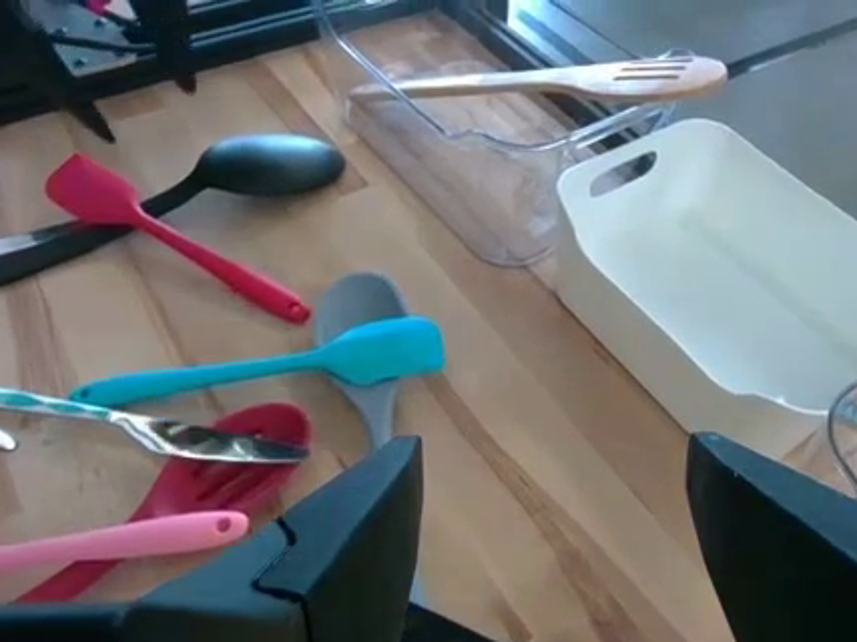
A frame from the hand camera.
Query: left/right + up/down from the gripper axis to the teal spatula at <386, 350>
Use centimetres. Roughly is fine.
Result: left 8 cm, then down 7 cm
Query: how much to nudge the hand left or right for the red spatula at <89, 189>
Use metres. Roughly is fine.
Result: left 0.28 m
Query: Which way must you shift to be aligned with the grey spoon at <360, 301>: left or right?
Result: left
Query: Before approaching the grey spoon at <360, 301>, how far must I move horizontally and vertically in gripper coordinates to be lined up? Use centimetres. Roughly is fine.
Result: left 10 cm, then down 5 cm
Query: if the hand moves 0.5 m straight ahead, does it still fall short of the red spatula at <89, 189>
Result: no
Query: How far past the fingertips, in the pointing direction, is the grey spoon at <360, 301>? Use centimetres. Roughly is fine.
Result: 28 cm
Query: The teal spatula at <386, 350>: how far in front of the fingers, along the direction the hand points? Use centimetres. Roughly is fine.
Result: 24 cm
